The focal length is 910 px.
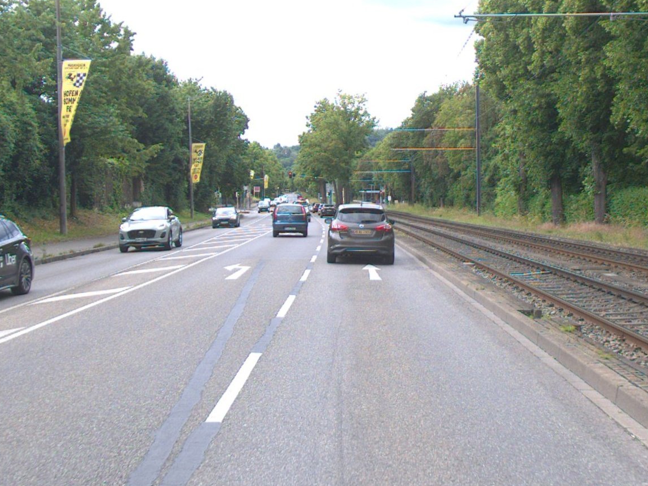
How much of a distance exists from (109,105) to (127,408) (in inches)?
1752

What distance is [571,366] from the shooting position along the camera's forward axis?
8603 mm

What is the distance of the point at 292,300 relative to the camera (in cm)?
1450

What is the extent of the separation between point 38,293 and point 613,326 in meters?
10.3

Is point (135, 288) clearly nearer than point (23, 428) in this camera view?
No

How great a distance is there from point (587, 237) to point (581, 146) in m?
4.46

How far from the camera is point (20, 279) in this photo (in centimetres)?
1664

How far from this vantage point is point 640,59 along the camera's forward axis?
31.7 m

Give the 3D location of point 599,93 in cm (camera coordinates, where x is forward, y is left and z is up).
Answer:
(3891, -1202, 619)

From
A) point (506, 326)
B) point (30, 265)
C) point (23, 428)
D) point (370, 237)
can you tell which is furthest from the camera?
point (370, 237)

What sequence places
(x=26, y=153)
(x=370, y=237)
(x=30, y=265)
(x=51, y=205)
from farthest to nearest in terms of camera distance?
1. (x=51, y=205)
2. (x=26, y=153)
3. (x=370, y=237)
4. (x=30, y=265)

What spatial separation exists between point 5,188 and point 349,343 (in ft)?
96.7

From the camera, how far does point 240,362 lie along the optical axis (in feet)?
29.0

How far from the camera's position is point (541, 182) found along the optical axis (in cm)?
4863

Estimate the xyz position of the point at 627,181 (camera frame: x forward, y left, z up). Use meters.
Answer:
(42.39, -14.42, 2.77)

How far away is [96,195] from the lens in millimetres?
56290

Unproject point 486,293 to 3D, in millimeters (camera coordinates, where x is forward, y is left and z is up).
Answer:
(14415, -2584, -768)

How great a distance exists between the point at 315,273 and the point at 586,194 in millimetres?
28092

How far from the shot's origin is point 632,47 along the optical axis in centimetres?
3283

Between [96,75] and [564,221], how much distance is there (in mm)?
26059

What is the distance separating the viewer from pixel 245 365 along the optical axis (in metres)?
8.82

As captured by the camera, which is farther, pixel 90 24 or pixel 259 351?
pixel 90 24

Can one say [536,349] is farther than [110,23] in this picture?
No
